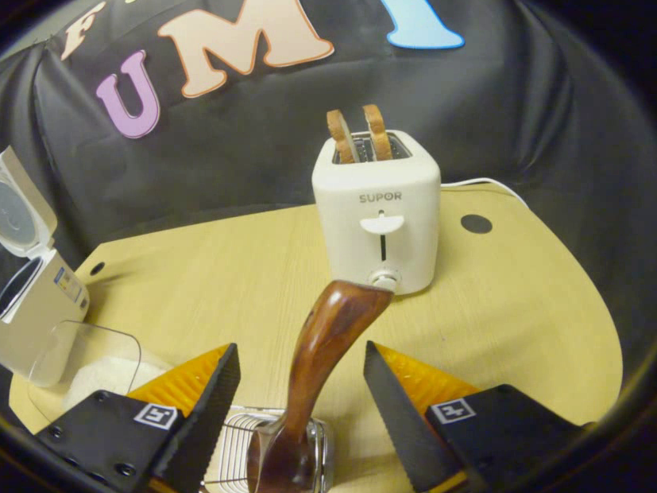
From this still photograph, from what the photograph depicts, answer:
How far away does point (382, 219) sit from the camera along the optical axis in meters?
0.22

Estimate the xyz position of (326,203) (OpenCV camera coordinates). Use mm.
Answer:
(-1, -44, 229)

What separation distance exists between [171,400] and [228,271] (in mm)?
344

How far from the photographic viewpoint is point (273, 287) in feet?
1.15

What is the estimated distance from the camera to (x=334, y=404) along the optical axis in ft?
0.65

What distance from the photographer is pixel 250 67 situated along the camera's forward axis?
0.40 m

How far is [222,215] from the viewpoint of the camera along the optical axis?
2.199ft

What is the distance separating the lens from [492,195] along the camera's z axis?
0.45 metres

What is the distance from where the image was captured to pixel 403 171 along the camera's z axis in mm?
203

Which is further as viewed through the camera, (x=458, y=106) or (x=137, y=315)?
(x=458, y=106)

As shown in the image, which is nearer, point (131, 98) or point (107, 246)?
point (131, 98)

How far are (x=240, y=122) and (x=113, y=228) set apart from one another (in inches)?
26.20

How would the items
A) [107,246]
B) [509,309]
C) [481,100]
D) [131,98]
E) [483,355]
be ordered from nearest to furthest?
[483,355] < [509,309] < [481,100] < [131,98] < [107,246]

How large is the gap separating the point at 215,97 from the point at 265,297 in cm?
51.2

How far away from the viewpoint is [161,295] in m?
0.37

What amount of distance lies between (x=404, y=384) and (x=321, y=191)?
18.5cm

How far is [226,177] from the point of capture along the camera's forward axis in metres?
0.60

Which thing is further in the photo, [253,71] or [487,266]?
[253,71]

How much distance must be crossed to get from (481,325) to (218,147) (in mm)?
652

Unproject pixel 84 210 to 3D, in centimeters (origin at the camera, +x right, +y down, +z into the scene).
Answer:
(-92.2, -16.1, 62.7)

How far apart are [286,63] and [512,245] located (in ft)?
1.87

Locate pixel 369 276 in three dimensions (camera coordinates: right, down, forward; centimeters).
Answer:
(4.4, 3.6, 27.0)

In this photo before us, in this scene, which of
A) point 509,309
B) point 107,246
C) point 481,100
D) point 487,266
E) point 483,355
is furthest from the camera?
point 107,246
